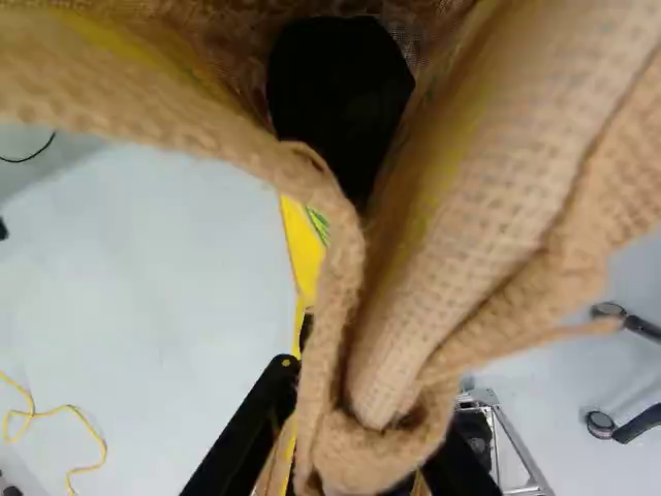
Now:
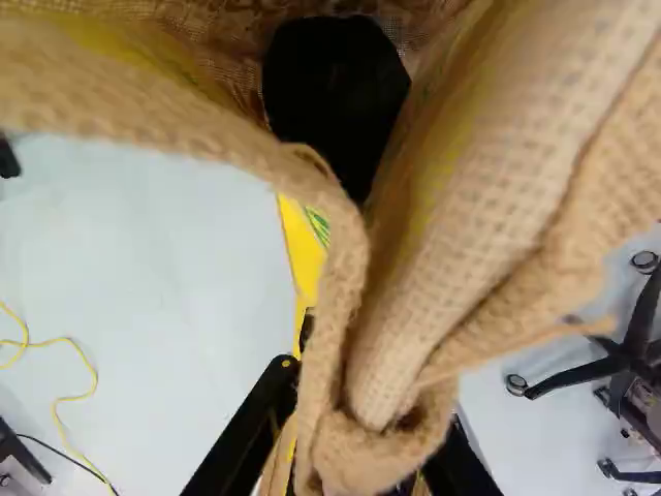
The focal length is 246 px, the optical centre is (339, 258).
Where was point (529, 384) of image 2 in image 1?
[617, 424]
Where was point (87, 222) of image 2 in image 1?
[77, 280]
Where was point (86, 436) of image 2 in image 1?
out of view
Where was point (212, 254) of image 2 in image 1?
[210, 302]
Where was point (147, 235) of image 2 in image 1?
[138, 287]
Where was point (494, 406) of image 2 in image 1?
[573, 454]
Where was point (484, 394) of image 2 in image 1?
[560, 440]
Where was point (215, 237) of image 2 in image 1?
[211, 281]
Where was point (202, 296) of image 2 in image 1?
[205, 350]
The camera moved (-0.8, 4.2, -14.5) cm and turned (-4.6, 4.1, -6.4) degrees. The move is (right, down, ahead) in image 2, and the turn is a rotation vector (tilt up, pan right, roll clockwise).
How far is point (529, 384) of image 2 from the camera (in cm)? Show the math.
Match in image 1: (617, 424)
Lens distortion: too large to triangulate
Estimated depth ≈ 100.2 cm
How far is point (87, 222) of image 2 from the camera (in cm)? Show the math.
Match in image 1: (77, 280)
Lens distortion: too large to triangulate
Estimated depth ≈ 88.2 cm
